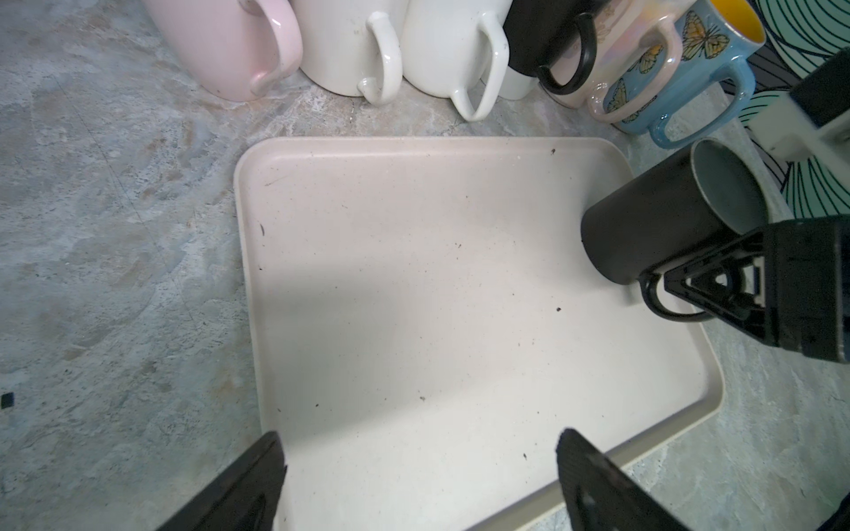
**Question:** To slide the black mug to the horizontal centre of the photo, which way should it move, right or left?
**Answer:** Left

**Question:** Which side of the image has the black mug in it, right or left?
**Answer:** Right

